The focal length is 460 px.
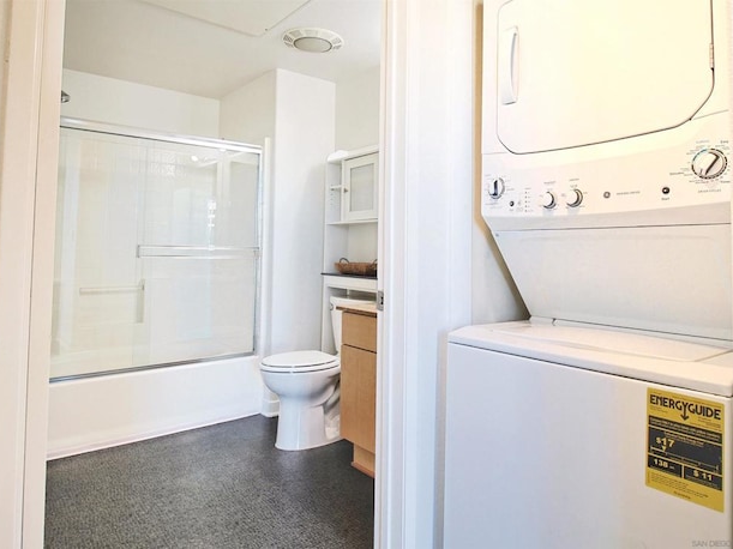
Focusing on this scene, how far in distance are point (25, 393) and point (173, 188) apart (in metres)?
2.65

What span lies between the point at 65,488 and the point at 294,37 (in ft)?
8.53

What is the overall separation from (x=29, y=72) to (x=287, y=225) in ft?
8.18

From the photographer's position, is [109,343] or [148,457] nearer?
[148,457]

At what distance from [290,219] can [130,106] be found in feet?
5.28

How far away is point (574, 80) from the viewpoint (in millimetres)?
1097

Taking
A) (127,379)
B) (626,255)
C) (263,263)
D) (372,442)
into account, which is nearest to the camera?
(626,255)

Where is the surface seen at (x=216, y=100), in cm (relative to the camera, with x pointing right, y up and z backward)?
(-128, 149, -392)

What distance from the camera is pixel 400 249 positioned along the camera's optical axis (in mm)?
1271

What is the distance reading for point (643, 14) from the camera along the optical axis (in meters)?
0.98

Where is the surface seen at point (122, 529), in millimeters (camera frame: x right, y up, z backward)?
(-922, -966, -1742)

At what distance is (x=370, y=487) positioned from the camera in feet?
6.88

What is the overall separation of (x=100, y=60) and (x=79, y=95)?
0.37 meters

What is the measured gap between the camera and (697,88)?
899mm

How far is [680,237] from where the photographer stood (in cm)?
101

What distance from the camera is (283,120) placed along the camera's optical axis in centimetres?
322

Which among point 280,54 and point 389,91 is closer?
point 389,91

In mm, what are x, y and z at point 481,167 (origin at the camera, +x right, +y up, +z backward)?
(340, 317, -1355)

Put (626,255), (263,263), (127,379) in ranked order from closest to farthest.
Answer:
(626,255)
(127,379)
(263,263)

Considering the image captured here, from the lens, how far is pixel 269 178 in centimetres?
324

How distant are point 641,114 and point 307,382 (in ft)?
6.52

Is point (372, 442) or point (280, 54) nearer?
point (372, 442)

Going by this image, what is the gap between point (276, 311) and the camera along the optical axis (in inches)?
126
